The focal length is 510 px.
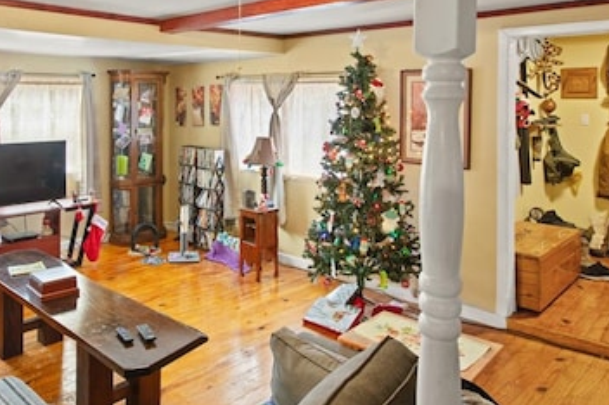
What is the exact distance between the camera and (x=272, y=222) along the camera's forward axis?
491 centimetres

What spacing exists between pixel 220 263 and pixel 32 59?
9.37 ft

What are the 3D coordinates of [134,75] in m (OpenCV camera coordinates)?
(-1.93, -1.43, 5.41)

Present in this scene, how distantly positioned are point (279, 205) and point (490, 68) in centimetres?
228

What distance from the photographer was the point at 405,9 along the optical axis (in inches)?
139

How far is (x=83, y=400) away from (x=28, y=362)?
91 centimetres

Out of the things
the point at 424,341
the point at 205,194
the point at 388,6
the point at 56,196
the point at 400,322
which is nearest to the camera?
the point at 424,341

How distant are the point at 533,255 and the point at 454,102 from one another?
346 cm

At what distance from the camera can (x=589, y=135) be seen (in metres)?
5.84

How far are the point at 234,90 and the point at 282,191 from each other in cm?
125

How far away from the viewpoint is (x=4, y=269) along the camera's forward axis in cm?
325

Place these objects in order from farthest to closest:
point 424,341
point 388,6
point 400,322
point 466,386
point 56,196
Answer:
point 56,196 > point 388,6 > point 400,322 > point 466,386 > point 424,341

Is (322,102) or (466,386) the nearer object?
(466,386)

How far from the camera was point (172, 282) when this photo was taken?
4644mm

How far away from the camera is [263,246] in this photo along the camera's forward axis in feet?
16.0

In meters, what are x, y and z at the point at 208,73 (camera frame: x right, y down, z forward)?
(-1.13, -1.50, 5.70)

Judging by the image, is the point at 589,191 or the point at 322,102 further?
the point at 589,191

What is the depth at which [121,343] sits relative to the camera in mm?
2442

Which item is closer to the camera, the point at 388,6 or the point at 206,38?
the point at 388,6

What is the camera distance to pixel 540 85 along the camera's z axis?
5.59 meters

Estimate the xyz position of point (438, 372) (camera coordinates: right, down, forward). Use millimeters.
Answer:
(243, 315, 1064)

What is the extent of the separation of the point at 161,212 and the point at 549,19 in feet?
14.2

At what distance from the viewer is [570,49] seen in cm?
572
